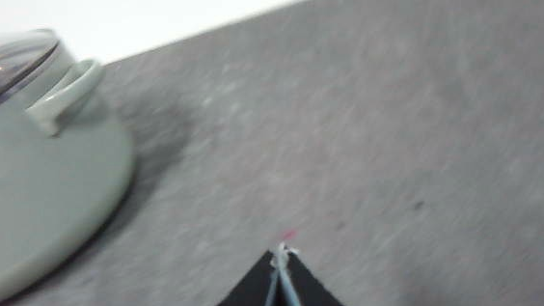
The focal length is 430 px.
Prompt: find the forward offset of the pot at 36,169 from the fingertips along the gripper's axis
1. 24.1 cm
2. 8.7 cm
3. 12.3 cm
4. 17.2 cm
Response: 4.

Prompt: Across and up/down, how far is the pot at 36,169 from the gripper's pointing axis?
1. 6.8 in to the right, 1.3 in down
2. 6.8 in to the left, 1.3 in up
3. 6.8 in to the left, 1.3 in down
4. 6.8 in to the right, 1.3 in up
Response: 3.

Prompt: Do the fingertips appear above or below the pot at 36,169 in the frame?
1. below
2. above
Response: 1.

